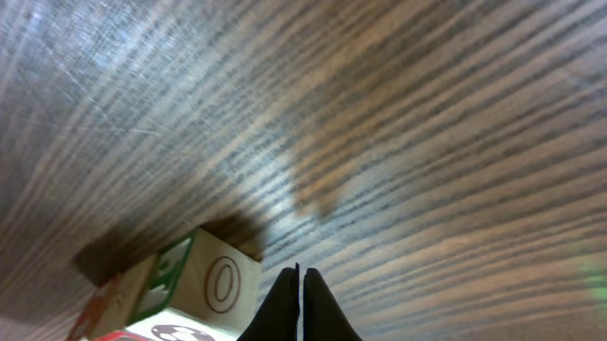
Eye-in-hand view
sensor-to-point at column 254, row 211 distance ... 9.8 centimeters
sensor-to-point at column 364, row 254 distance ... 10.9 centimeters
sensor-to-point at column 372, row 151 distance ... 7.7 centimeters
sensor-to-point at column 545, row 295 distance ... 11.7 centimeters
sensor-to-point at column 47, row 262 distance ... 13.6 centimeters
